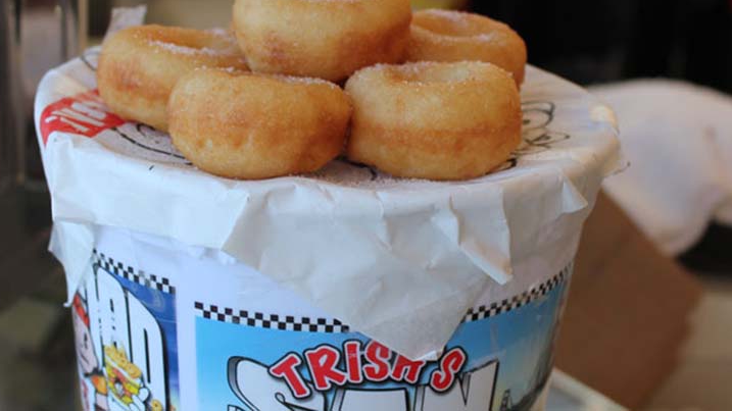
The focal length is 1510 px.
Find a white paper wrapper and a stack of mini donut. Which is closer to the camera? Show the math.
White paper wrapper: at (336, 212), depth ≈ 39.0 cm
Stack of mini donut: at (302, 69), depth ≈ 43.9 cm
Depths: 39.0 < 43.9
Closer: white paper wrapper
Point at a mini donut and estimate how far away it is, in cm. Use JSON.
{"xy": [320, 16], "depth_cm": 43.0}
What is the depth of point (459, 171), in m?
0.42
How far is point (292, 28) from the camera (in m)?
0.43
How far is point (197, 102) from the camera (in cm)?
41.4
